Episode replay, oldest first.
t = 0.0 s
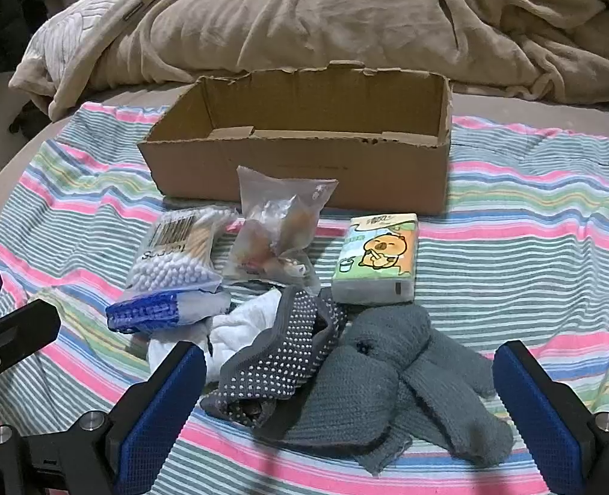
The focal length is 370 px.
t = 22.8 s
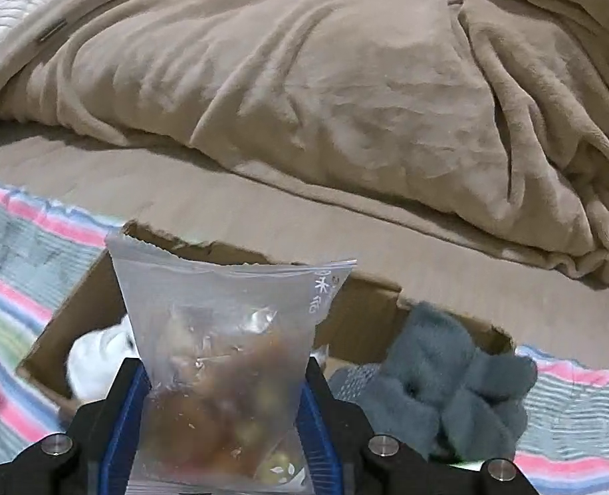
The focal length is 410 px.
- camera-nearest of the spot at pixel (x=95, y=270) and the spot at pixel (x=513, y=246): the spot at pixel (x=95, y=270)
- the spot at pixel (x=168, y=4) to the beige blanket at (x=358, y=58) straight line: 0.271 metres
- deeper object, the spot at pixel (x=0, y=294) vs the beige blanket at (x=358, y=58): the beige blanket at (x=358, y=58)
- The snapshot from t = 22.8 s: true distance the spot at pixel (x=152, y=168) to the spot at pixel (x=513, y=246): 0.408 metres
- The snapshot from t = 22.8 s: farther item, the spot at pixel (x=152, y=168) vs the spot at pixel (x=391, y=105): the spot at pixel (x=152, y=168)
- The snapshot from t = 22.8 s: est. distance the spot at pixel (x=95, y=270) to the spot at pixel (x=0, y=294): 0.153 metres
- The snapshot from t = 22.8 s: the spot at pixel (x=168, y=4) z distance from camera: 0.442 metres
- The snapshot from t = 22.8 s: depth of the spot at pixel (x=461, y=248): 0.392 metres
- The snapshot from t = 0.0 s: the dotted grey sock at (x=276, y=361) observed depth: 0.157 metres
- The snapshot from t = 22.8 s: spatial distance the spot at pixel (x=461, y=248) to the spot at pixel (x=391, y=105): 0.154 metres
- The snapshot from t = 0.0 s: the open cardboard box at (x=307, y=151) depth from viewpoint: 0.248 metres
